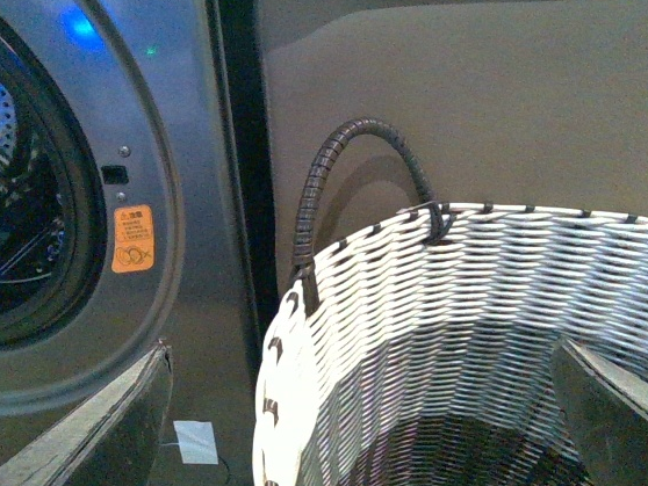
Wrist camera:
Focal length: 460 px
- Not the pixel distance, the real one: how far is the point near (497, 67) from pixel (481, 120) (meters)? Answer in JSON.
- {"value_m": 0.037}
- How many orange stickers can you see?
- Just one
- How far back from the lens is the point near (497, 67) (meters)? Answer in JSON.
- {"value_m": 0.325}
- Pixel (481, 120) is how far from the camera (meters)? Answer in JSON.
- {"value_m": 0.342}
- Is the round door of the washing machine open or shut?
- It looks open
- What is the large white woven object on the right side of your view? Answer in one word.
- Basket
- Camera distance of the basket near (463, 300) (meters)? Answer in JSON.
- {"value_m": 0.412}
